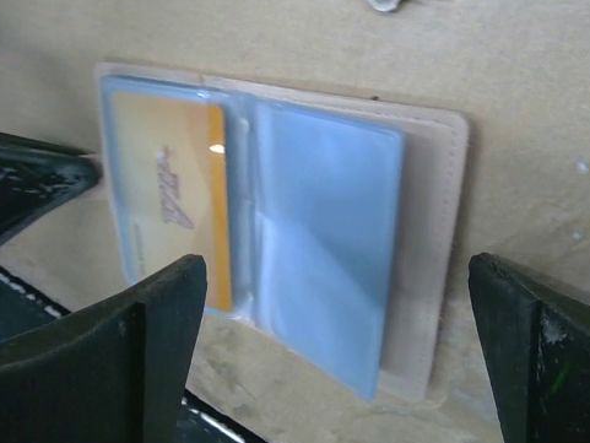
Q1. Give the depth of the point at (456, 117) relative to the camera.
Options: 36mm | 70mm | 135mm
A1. 135mm

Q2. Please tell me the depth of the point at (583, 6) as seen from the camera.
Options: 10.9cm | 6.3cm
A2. 10.9cm

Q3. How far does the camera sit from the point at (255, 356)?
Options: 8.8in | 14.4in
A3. 8.8in

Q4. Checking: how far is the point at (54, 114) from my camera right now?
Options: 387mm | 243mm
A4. 243mm

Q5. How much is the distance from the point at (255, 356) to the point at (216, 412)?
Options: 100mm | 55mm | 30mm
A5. 55mm

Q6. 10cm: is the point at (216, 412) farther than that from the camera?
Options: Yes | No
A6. Yes

